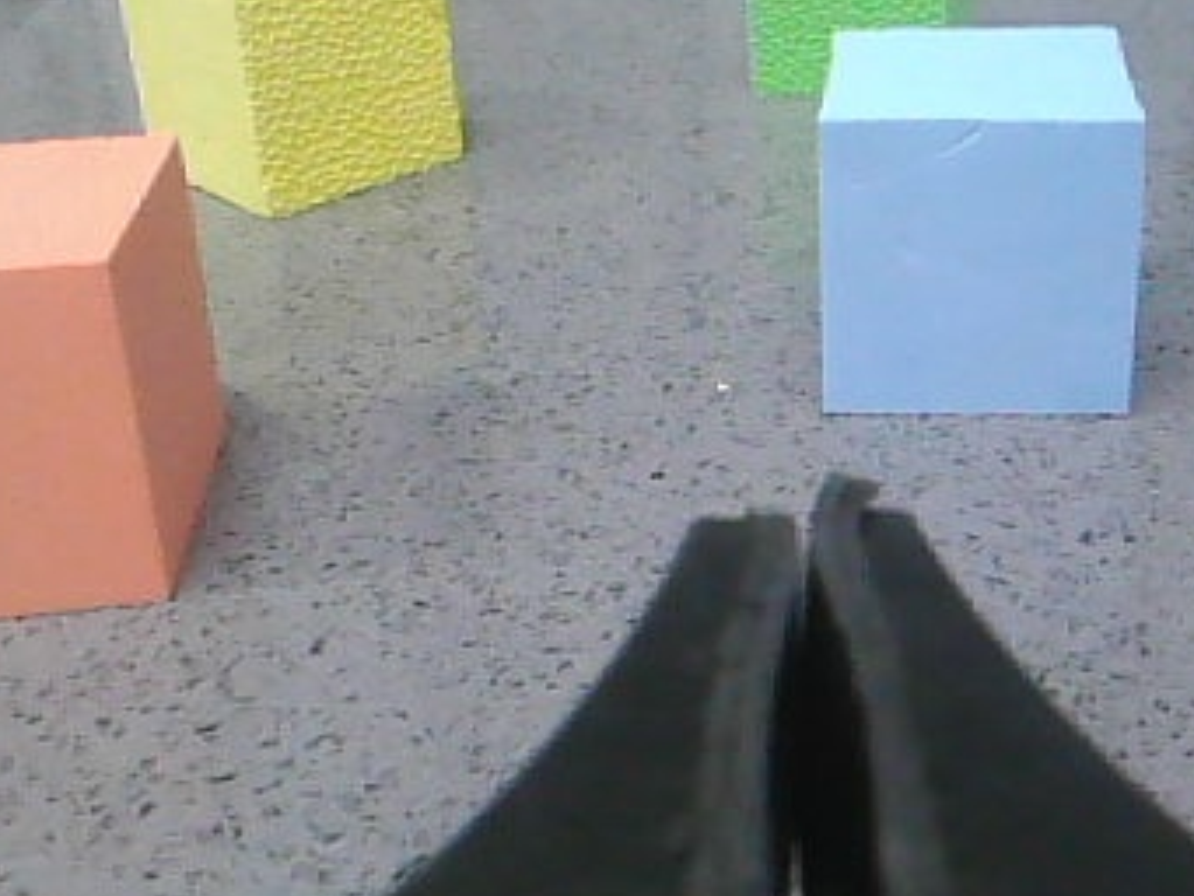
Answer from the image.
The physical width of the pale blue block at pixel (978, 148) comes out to 2.3 in.
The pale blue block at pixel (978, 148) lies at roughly 12.3 in from the camera.
